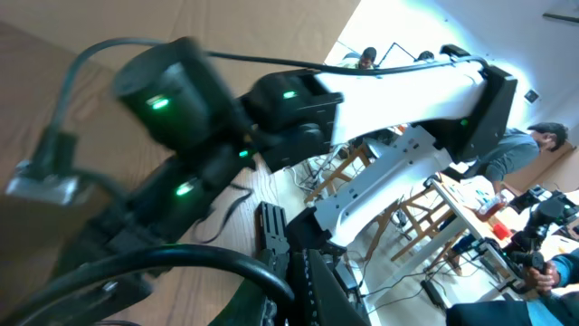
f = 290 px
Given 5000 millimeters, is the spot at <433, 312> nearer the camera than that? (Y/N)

Y

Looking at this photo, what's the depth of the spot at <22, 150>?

That's 459 millimeters.

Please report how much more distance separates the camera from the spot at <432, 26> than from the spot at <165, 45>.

About 3067 millimeters further away.

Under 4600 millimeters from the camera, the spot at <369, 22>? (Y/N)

Y

